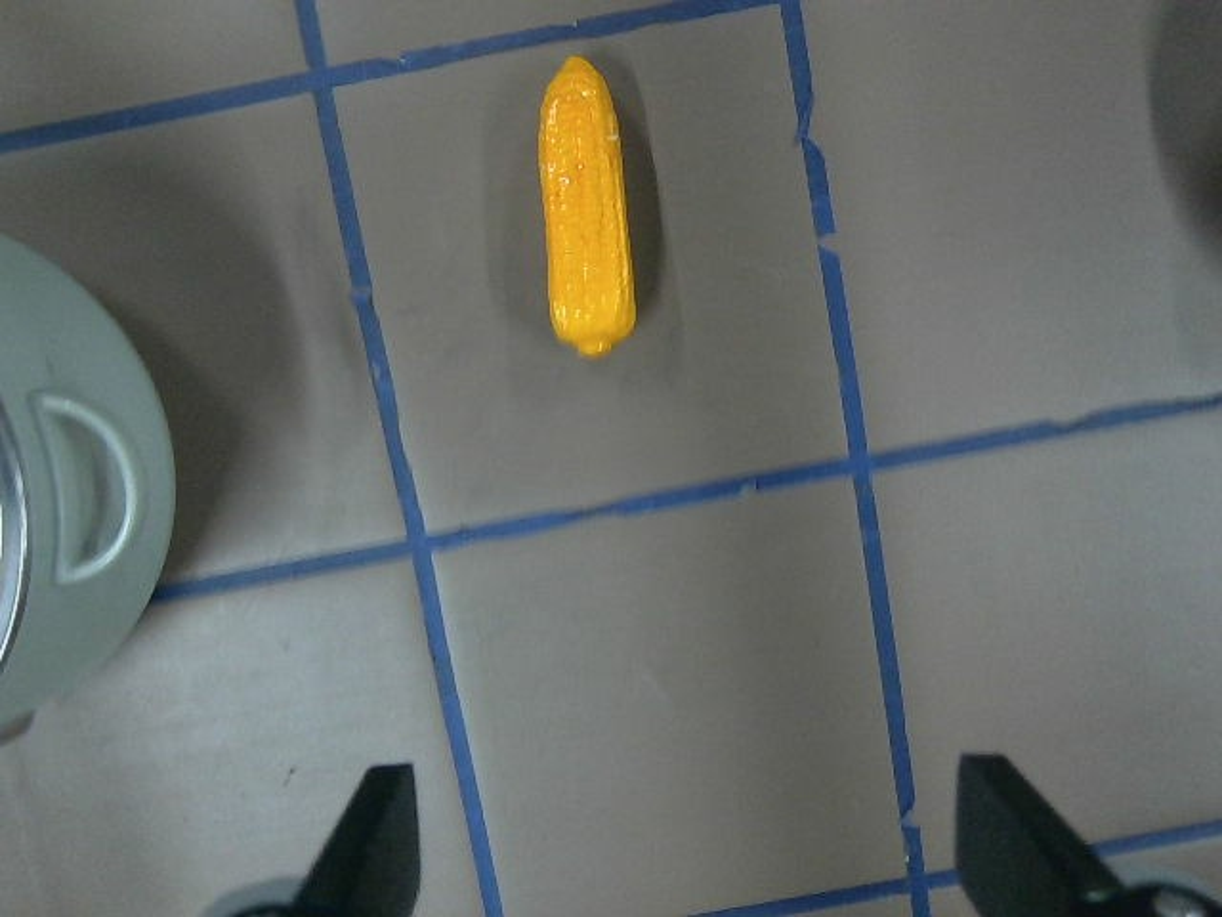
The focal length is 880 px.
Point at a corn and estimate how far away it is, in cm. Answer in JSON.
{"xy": [592, 297], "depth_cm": 41.2}
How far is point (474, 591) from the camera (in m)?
0.466
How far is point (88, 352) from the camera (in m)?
0.380
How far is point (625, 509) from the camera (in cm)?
46.2
